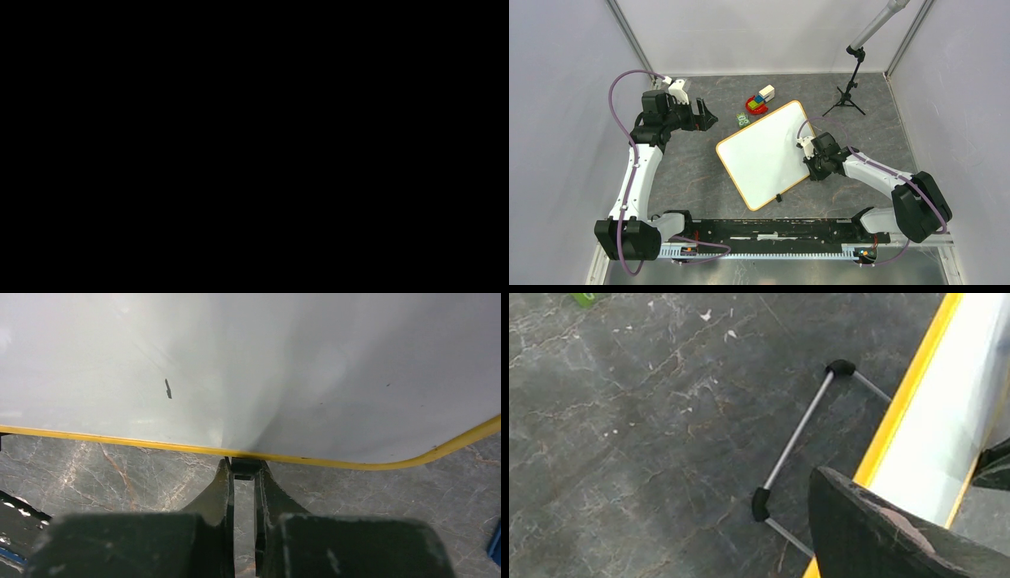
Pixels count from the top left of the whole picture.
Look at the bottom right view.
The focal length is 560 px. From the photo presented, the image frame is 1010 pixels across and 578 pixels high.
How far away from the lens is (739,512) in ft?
1.413

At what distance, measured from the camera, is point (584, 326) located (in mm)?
382

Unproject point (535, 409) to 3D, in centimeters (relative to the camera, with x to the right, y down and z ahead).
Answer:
(-15.0, -1.7, 35.8)

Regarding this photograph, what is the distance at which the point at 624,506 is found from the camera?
0.384m

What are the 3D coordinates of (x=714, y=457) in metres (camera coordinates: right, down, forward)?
(-0.035, 0.016, 0.424)

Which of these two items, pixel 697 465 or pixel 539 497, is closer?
pixel 539 497

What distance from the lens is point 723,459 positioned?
42.8 centimetres

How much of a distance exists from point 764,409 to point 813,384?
5.2 cm

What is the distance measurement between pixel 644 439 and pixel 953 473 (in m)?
0.212

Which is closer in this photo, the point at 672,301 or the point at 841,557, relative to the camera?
the point at 841,557

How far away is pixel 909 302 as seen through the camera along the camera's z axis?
546 mm

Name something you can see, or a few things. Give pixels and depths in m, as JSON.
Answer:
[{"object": "thin metal leg", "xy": [793, 439], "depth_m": 0.461}]

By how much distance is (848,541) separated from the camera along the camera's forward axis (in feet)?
0.410

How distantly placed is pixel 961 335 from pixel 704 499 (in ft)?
0.681

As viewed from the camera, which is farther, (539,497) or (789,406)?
(789,406)

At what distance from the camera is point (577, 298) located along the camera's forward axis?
1.235ft

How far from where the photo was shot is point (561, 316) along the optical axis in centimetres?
37.3

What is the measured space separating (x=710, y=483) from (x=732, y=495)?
2.0 centimetres
